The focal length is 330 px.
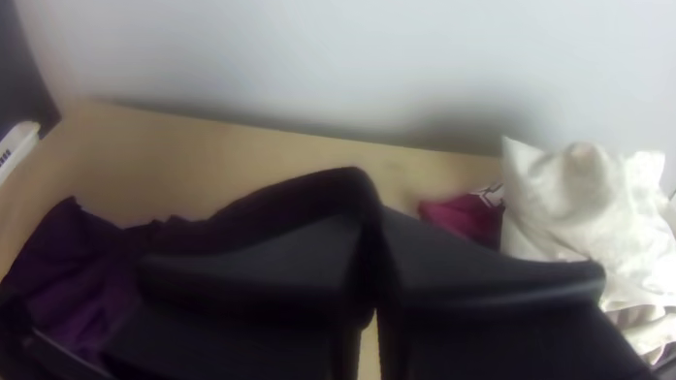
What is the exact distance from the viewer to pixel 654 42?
0.289 m

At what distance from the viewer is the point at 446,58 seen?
0.458m

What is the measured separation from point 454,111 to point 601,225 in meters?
0.362

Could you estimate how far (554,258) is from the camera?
0.237m

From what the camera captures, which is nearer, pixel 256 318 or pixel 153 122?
pixel 256 318

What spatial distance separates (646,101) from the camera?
1.186 feet

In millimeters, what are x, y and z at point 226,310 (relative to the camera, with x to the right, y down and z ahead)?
(-16, 17, 43)

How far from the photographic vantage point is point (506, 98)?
1.544 feet

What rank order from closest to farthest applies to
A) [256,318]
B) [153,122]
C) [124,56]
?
[256,318]
[153,122]
[124,56]

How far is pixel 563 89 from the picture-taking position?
41.9 cm

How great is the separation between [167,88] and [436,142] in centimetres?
64.9

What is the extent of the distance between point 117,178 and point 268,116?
13.27 inches

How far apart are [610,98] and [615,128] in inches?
2.62

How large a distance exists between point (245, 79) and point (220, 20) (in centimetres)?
13.2

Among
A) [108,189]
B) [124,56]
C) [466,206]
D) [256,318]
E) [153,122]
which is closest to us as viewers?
[256,318]

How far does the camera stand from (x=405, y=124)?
57.9 centimetres

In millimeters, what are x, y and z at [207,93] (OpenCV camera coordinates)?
(-301, -206, 692)

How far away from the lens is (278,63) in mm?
569

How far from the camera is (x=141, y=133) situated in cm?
56.9

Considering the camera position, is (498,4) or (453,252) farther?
(498,4)

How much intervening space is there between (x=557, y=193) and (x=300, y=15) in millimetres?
451

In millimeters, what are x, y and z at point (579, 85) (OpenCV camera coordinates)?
(377, -148, 402)

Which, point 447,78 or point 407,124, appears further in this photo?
point 407,124
